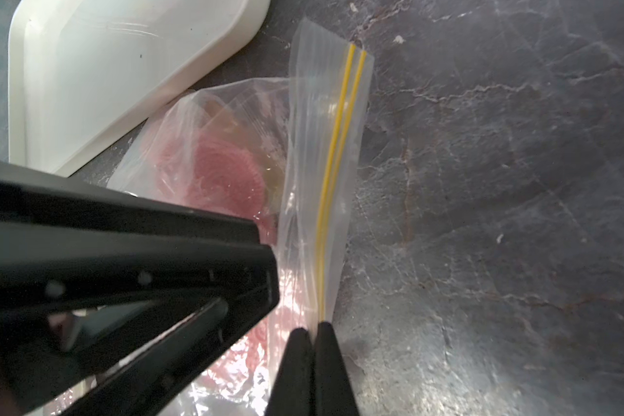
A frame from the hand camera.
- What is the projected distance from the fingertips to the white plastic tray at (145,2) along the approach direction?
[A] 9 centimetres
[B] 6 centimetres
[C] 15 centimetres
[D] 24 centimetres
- D
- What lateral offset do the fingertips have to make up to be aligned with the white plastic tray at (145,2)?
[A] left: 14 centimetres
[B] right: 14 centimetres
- A
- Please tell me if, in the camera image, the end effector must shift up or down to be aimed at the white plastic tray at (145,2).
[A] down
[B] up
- B
